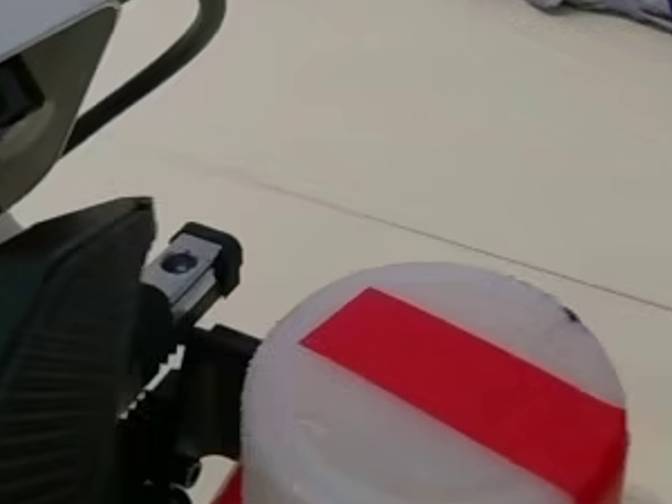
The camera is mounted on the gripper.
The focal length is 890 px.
camera depth of the surface at 66,310: 0.079 m
closer to camera (the surface at 399,175 vs the surface at 623,276): the surface at 623,276
the surface at 386,227 distance to camera: 0.376 m
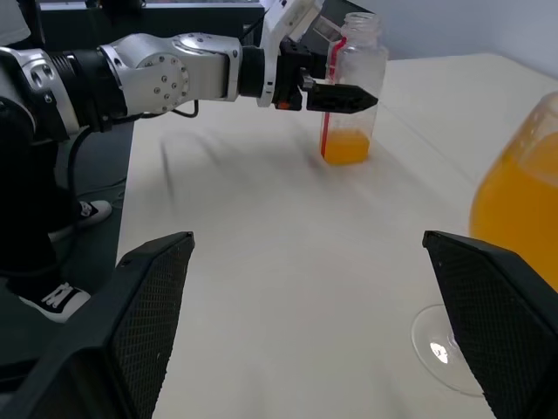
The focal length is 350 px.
camera depth of the surface at 148,148: 0.433 m
closer to camera (the surface at 177,98 vs the surface at 429,140): the surface at 177,98
the surface at 404,219 distance to camera: 0.343 m
